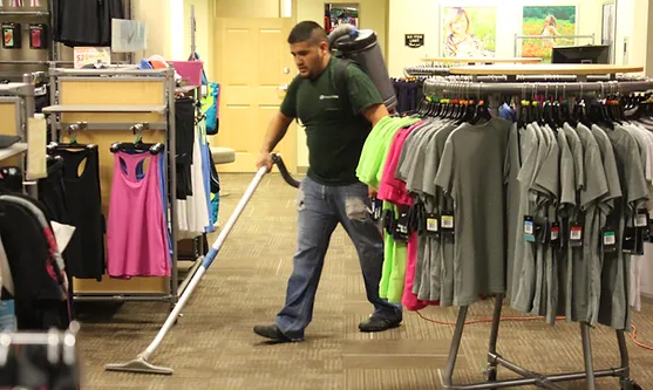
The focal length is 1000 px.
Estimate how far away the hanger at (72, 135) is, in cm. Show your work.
Endpoints: (47, 146), (97, 145)
Physical span ≈ 25.5 cm
Span in the image = √((97 − 47)² + (146 − 145)²) = 50 px
Distance = focal length × physical span / span in the image = 1000 × 25.5 / 50 = 510.0 cm
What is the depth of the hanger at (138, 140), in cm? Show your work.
Endpoints: (111, 144), (165, 147)
Physical span ≈ 27.8 cm
Span in the image = √((165 − 111)² + (147 − 144)²) = 54 px
Distance = focal length × physical span / span in the image = 1000 × 27.8 / 54 = 514.8 cm
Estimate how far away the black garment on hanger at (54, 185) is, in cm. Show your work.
Endpoints: (49, 155), (55, 221)
Physical span ≈ 28.4 cm
Span in the image = √((55 − 49)² + (221 − 155)²) = 66 px
Distance = focal length × physical span / span in the image = 1000 × 28.4 / 66 = 430.3 cm
